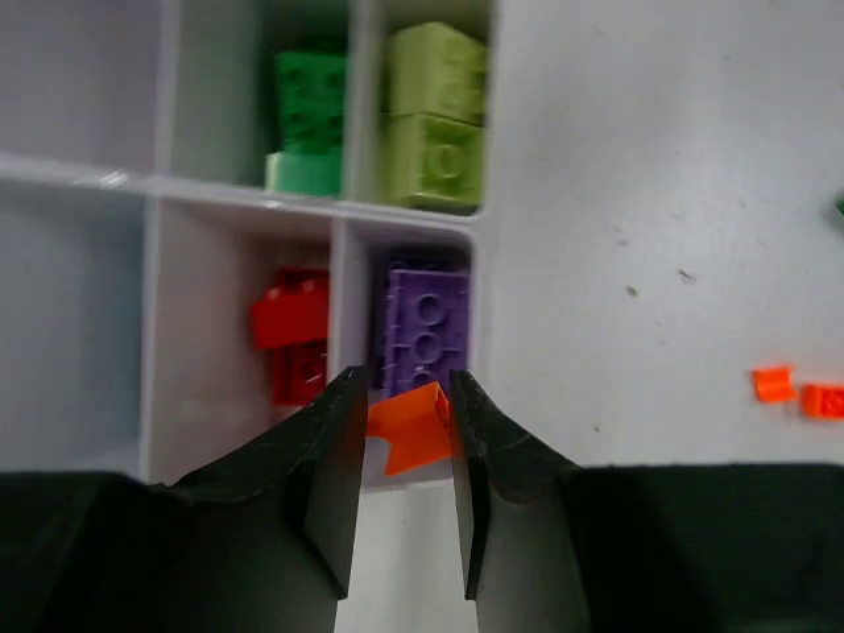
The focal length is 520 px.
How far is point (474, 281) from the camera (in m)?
0.194
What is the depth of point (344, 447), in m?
0.112
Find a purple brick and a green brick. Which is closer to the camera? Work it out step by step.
Purple brick: at (426, 302), depth ~ 21.5 cm
Green brick: at (438, 65), depth ~ 19.1 cm
Depths: 19.1 < 21.5
Closer: green brick
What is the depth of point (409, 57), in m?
0.197
